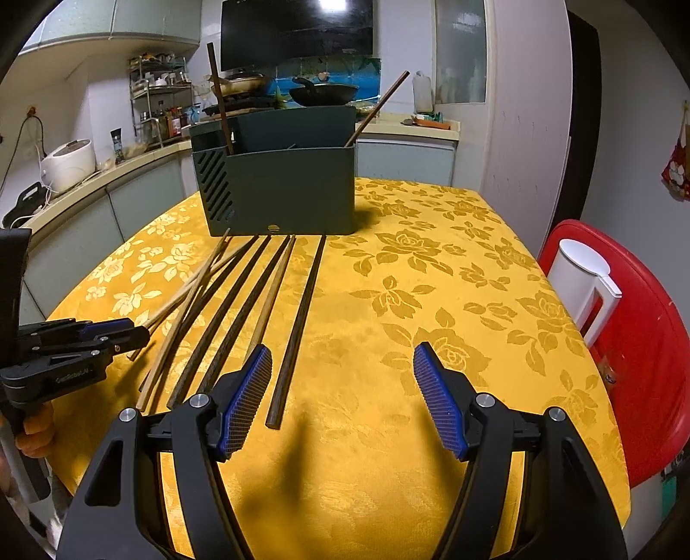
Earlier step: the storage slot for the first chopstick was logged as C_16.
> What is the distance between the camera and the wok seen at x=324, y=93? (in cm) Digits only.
90.9
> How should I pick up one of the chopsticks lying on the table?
Grip a single chopstick gently around its middle and lift it clear without dragging the others along.
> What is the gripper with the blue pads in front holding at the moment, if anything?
Nothing
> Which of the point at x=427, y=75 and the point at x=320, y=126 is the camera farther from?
point at x=427, y=75
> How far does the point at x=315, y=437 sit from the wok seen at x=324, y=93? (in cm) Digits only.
117.9
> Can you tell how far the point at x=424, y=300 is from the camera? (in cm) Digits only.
23.5
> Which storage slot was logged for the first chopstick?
C_16
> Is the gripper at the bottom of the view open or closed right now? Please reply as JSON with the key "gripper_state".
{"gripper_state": "open"}
